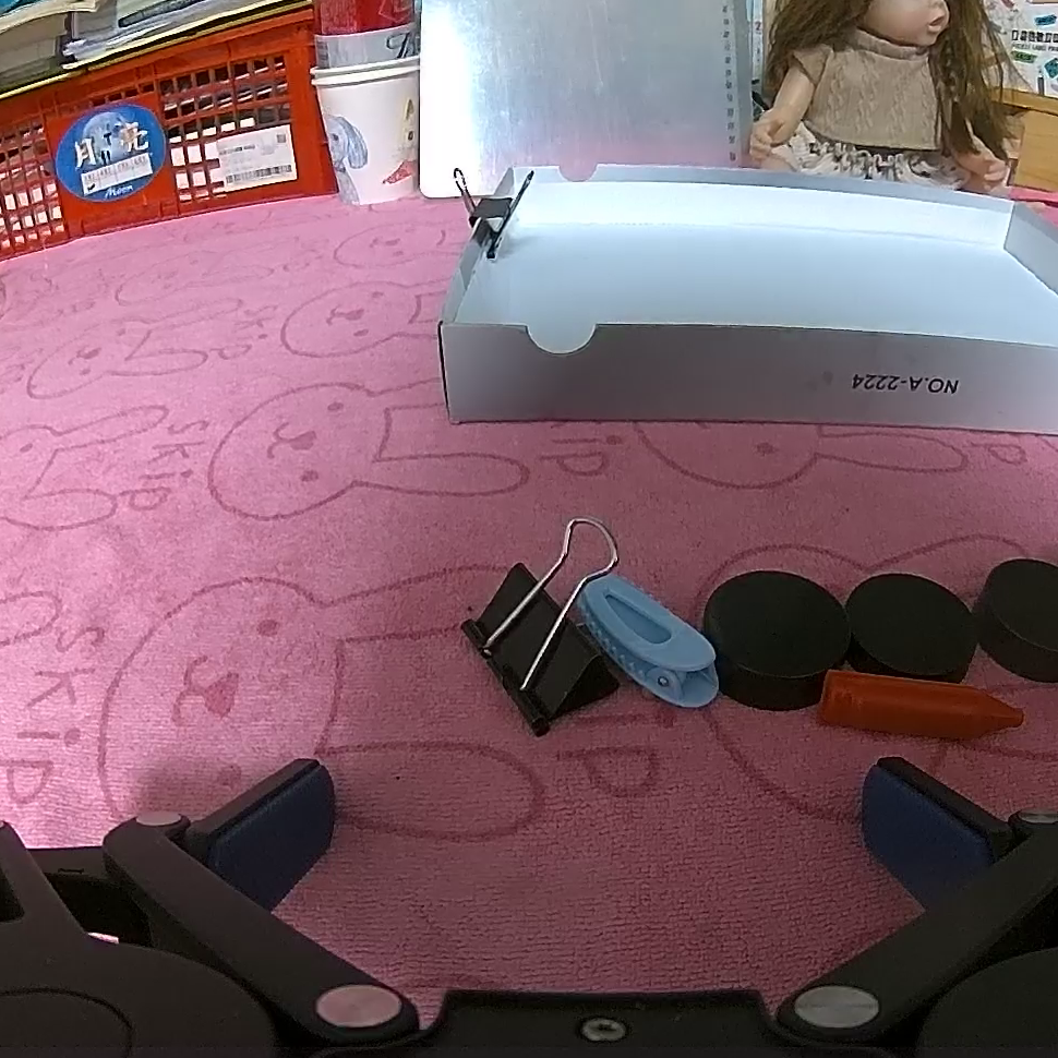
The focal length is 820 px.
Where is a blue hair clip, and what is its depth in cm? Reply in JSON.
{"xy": [653, 647], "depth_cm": 16.8}
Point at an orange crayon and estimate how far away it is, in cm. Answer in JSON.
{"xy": [920, 705], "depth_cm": 16.0}
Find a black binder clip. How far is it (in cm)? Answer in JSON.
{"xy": [542, 652], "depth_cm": 17.1}
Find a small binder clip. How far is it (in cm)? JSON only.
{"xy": [489, 211], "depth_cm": 33.2}
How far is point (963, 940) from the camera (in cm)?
6.7
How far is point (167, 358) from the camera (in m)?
0.309
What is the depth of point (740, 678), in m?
0.169
